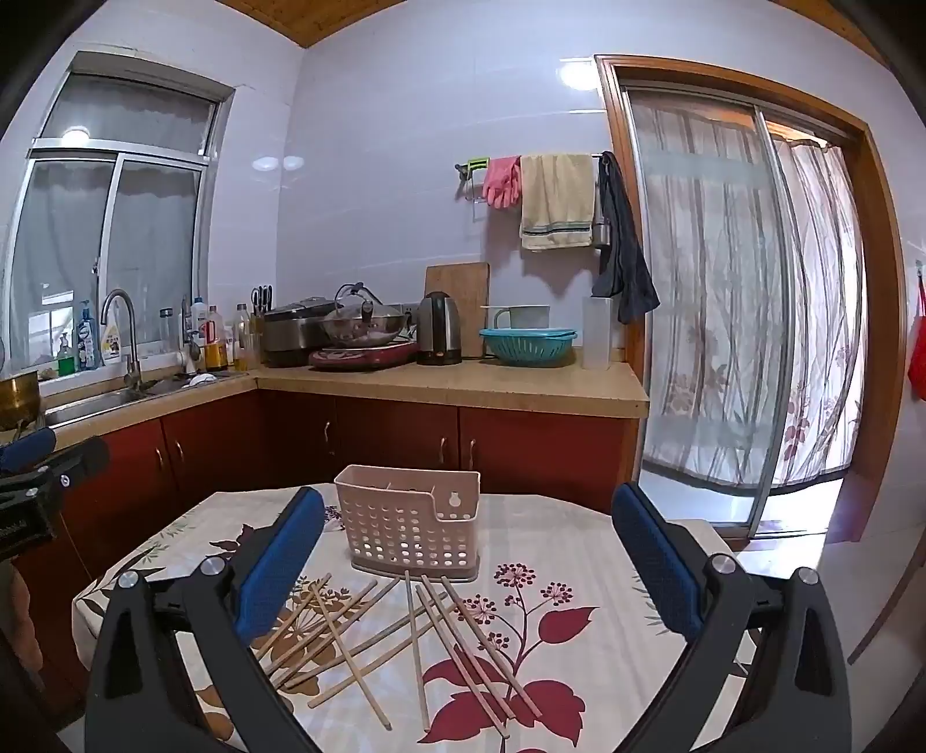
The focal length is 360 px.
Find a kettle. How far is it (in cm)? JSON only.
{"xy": [438, 317], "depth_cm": 105.3}
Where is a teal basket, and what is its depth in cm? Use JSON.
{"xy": [513, 348], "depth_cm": 102.1}
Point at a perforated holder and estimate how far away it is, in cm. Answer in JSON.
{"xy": [412, 521], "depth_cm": 41.1}
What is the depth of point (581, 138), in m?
1.011
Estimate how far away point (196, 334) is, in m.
1.133
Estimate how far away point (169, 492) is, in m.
0.688
